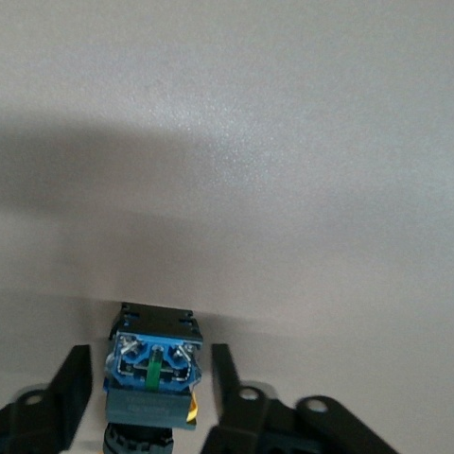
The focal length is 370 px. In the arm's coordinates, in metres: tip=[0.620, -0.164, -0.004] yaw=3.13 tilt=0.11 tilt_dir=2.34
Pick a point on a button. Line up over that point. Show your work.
Button: at (152, 364)
Where the gripper would land: (150, 361)
Gap right in the image: about 0.001 m
Gap up in the image: about 0.015 m
Image right, in the arm's axes = (cos(yaw), sin(yaw)) = (cos(3.13), sin(3.13)) = (-1.000, 0.012)
Image up, in the arm's axes = (-sin(yaw), cos(yaw)) = (-0.012, -1.000)
Move = gap right * image right + gap up * image up = 0.001 * (-1.000, 0.012) + 0.015 * (-0.012, -1.000) = (-0.001, -0.015) m
Goal = tip + move = (0.620, -0.164) + (-0.001, -0.015) = (0.619, -0.179) m
Length of the move = sqrt((-0.001)^2 + (-0.015)^2) = 0.015 m
Lined up before moving (within 0.02 m)? 0.015 < 0.02, so yes
